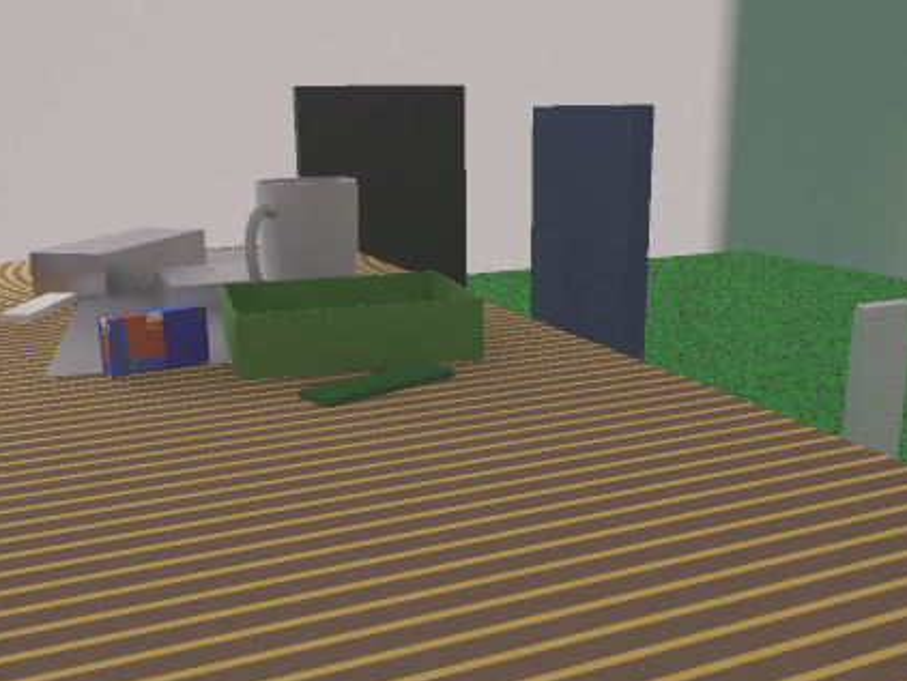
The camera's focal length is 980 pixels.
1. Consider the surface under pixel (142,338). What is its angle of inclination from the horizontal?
90 degrees
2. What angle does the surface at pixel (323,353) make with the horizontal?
90 degrees
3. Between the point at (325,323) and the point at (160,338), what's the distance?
0.117 m
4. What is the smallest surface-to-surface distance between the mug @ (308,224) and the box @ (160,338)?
0.085 m
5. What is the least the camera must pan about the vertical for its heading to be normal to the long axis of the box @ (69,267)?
75 degrees
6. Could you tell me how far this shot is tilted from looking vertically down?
77 degrees
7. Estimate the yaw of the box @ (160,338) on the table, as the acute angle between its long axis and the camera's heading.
52 degrees
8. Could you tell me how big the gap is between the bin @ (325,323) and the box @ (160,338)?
0.015 m
